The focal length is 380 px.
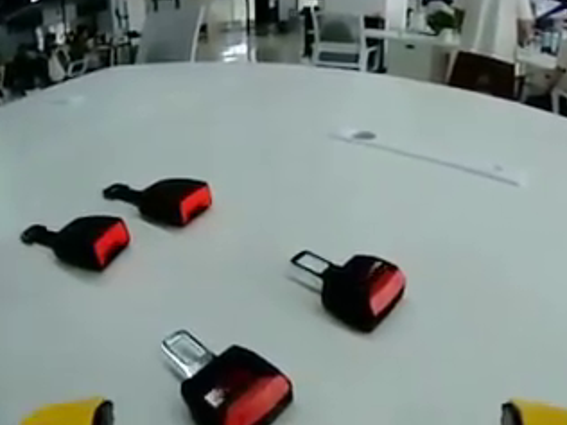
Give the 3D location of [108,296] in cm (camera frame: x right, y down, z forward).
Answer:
(-14.4, 6.7, 28.2)

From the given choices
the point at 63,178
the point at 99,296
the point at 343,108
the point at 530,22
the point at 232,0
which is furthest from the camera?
the point at 232,0

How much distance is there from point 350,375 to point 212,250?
0.171 metres

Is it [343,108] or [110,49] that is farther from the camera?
[110,49]

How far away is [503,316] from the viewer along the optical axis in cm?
24.8

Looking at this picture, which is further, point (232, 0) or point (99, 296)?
point (232, 0)

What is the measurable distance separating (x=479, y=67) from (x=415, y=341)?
2.742 metres

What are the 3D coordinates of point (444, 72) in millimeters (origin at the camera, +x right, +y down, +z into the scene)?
(1353, -1212, 2875)

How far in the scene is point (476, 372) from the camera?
0.209m

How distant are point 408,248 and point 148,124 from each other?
557 millimetres

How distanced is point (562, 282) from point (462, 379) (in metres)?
0.164

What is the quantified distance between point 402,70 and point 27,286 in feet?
10.954

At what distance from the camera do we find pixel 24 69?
4.354m

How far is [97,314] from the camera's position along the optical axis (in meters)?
0.264

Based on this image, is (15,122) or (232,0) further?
(232,0)

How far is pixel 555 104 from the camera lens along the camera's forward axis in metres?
2.078

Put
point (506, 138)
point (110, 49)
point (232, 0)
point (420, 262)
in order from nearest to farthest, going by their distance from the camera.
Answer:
point (420, 262), point (506, 138), point (110, 49), point (232, 0)

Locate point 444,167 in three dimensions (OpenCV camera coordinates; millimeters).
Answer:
(218, -64, 482)

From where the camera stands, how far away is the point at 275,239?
34.5cm

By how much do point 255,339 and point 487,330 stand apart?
168 millimetres

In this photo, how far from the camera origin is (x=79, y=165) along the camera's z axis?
53.5 centimetres

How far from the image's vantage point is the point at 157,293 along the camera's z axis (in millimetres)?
286

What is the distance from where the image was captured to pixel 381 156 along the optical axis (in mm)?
510
